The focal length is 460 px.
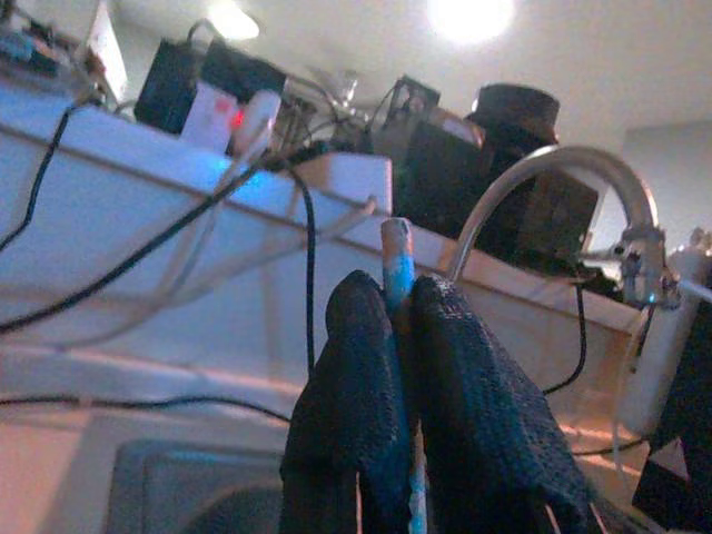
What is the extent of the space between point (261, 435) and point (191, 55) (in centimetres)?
36.2

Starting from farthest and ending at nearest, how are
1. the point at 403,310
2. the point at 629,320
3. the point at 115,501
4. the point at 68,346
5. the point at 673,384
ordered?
1. the point at 629,320
2. the point at 673,384
3. the point at 68,346
4. the point at 115,501
5. the point at 403,310

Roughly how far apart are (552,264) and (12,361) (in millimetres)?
609

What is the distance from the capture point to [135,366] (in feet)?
1.335

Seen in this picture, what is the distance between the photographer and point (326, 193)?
404 mm

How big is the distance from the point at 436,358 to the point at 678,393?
23.22 inches

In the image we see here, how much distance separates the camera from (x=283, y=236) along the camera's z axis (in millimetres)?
433

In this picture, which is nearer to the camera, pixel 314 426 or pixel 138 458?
pixel 314 426

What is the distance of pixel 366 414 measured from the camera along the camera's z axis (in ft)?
0.200

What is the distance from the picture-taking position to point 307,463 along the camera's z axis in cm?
6.1

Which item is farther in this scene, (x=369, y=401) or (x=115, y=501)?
(x=115, y=501)

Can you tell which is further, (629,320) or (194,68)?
(629,320)

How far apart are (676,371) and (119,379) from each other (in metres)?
0.603

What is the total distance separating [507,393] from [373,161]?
0.365 metres

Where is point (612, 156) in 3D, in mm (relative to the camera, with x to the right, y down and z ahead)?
(196, -90, 346)

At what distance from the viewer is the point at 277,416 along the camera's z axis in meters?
0.459

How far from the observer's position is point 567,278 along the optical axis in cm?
57.5

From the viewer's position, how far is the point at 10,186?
0.337 meters

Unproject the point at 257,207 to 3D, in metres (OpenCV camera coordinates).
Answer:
(-0.093, -0.057, 0.404)

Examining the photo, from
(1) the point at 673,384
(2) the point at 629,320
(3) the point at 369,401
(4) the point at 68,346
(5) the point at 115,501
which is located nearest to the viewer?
(3) the point at 369,401

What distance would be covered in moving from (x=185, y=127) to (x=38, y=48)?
0.454 feet

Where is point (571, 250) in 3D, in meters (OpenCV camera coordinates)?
(0.298, -0.029, 0.631)

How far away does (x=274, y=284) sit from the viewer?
444 mm
